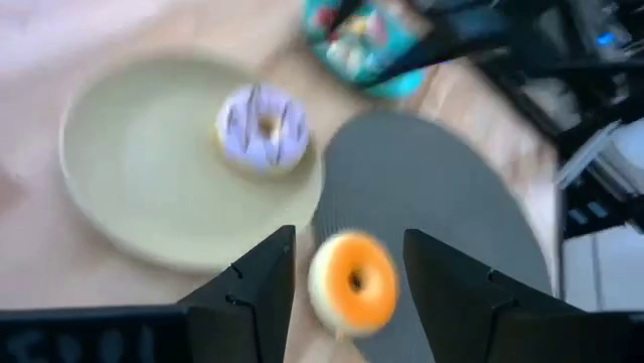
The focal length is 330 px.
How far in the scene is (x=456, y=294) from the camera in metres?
0.074

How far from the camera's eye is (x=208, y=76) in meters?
0.307

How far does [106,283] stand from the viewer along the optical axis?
0.214 meters

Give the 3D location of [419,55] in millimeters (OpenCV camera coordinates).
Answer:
(60, -82, 208)

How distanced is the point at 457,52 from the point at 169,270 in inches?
9.60

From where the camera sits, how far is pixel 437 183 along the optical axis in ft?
1.421

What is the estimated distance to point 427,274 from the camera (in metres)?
0.088

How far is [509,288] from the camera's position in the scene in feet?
0.218

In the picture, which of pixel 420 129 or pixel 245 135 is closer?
pixel 245 135

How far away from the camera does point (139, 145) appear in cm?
26.1

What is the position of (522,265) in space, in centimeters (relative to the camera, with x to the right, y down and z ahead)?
(27.3, 11.1, 44.5)

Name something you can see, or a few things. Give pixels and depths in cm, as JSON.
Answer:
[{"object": "cream plate", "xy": [132, 192], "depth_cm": 24.2}]

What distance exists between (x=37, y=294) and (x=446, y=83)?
599 mm

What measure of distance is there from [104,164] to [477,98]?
0.606m

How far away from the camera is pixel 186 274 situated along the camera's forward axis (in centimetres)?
23.9

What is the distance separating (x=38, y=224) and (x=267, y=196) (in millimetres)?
161

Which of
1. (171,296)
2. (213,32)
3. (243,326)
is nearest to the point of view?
(243,326)

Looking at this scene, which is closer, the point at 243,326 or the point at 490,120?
the point at 243,326
